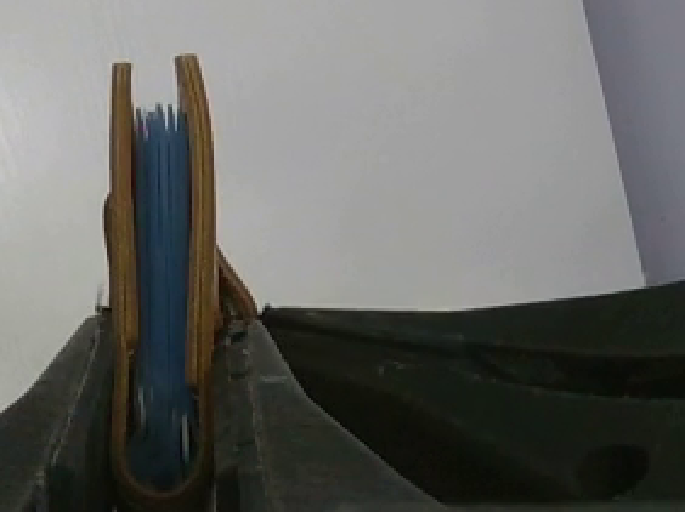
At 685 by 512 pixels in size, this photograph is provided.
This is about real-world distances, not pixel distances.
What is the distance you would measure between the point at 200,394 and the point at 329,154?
0.412 metres

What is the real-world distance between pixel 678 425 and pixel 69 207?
13.23 inches

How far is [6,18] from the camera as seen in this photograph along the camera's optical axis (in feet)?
1.299

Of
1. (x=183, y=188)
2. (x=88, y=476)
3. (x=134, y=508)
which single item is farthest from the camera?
(x=183, y=188)

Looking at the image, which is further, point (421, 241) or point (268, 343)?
point (421, 241)

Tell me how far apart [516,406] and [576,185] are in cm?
59.3

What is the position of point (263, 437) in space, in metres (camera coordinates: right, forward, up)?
(-0.008, 0.094, -0.018)

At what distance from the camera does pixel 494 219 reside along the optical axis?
0.633 metres

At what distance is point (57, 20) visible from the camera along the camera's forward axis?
0.414 metres

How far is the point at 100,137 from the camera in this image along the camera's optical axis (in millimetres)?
426

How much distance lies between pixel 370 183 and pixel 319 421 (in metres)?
0.456

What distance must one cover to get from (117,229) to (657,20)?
677mm

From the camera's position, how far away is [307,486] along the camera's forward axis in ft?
0.268

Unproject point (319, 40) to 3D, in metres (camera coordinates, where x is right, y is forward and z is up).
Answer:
(-0.014, 0.532, 0.121)

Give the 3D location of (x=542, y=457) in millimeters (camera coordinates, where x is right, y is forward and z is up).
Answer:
(25, 127, -26)

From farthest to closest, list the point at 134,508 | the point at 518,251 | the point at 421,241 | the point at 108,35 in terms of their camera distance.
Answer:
the point at 518,251 > the point at 421,241 > the point at 108,35 > the point at 134,508

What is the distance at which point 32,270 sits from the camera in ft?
1.300

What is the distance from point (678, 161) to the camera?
29.54 inches

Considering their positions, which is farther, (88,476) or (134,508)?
(134,508)

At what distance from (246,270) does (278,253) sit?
2.3 cm

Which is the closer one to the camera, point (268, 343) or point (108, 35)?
point (268, 343)

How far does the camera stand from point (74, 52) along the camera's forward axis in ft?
1.374

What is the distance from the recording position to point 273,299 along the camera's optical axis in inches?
19.40
